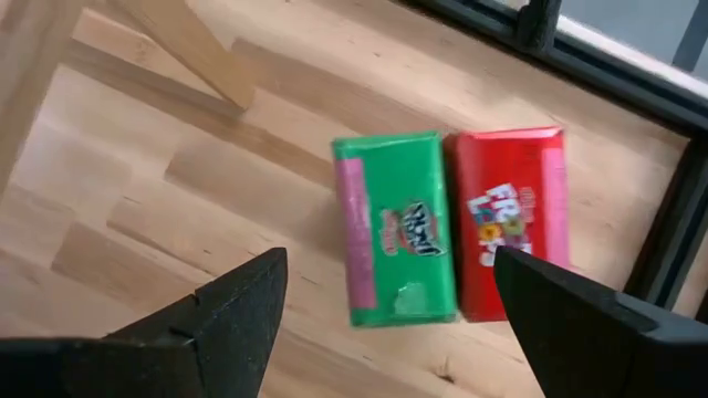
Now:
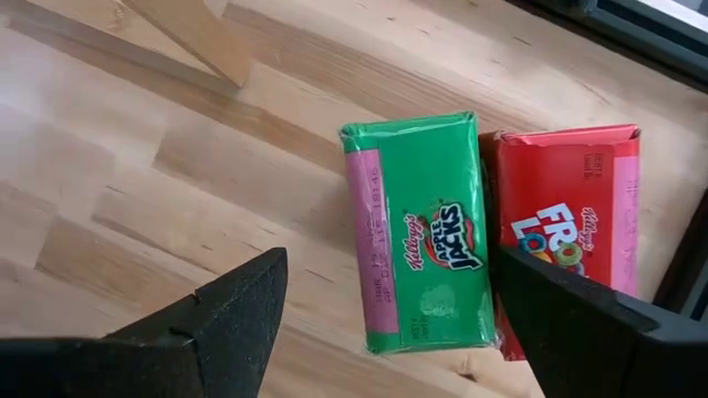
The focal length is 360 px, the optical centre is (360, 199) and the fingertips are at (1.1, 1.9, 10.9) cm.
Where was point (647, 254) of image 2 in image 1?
[611, 264]
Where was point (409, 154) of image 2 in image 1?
[387, 162]
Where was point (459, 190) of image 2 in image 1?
[425, 192]
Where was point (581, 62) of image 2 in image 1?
[545, 94]
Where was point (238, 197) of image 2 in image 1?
[239, 207]
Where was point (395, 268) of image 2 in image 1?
[373, 253]
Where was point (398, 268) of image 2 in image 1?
[375, 253]
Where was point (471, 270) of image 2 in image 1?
[435, 256]
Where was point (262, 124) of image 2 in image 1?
[263, 143]
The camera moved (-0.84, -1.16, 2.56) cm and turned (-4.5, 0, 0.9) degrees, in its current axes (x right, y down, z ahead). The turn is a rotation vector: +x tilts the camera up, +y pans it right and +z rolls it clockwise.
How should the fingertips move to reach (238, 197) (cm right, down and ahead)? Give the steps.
Match in image 1: (239, 207)
Lens distortion: small
With the camera's turn undone = (239, 207) rotated by (4.5, 0, -0.9) degrees = (239, 181)
Shift in y = 181 - 197 = -16 px
Pixels from centre = 181 - 199 = -18 px
Depth = (focal length * move down - pixels from centre * move ahead) / shift = (360 * (-1.16) - (-18) * 2.56) / (-16) = (-417.6 - (-46.08)) / (-16) = -371.52 / (-16) = 23.2 cm
Right of the camera = (x - centre x) * depth / focal length = (238 - 360) * 23.2 / 360 = -7.9 cm
Down from the camera = (y - centre y) * depth / focal length = (197 - 199) * 23.2 / 360 = -0.1 cm
Offset = (right, down, depth) - fingertips = (-7.9, -0.1, 23.2) - (1.1, 1.9, 10.9) = (-9.0, -2.0, 12.3) cm
Between the fingers? no
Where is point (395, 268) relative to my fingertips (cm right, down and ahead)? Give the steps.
Match in image 1: (373, 253)
Lens distortion: small
With the camera's turn undone = (373, 253) rotated by (4.5, 0, -0.9) degrees = (374, 224)
Shift in y = 224 - 268 = -44 px
Pixels from centre = 224 - 199 = 25 px
Depth = (focal length * move down - pixels from centre * move ahead) / shift = (360 * (-1.16) - 25 * 2.56) / (-44) = (-417.6 - 64) / (-44) = -481.6 / (-44) = 10.9 cm
Right of the camera = (x - centre x) * depth / focal length = (395 - 360) * 10.9 / 360 = 1.1 cm
Down from the camera = (y - centre y) * depth / focal length = (268 - 199) * 10.9 / 360 = 2.1 cm
Offset = (right, down, depth) - fingertips = (1.1, 2.1, 10.9) - (1.1, 1.9, 10.9) = (0.0, 0.2, 0.0) cm
Between the fingers? yes
